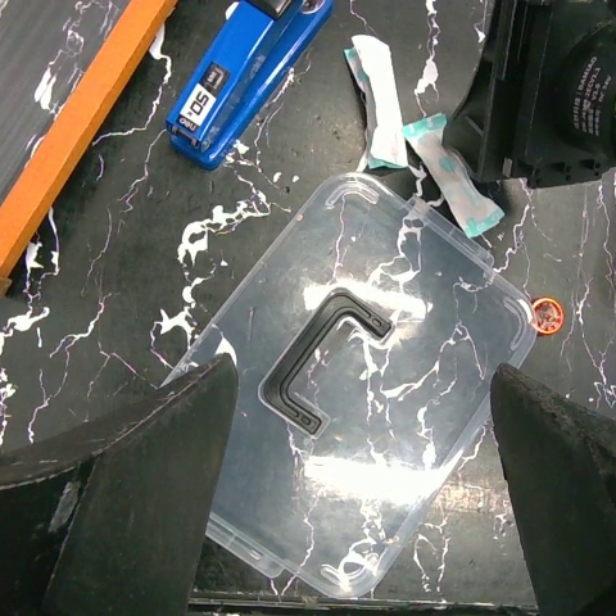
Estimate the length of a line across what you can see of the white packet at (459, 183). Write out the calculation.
Real span ≈ 8.5 cm
Opposite edges: (422, 121), (487, 229)
Span in pixels = √((487 − 422)² + (229 − 121)²) = 126 px
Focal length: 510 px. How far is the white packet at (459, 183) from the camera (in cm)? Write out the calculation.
Depth = focal length × real span ÷ span in pixels = 510 × 8.5 ÷ 126 = 34.4 cm
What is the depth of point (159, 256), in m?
0.30
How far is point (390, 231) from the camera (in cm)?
32.9
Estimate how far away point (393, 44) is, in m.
0.34
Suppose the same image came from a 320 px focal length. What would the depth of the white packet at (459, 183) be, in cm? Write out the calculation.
Depth = focal length × real span ÷ span in pixels = 320 × 8.5 ÷ 126 = 21.6 cm
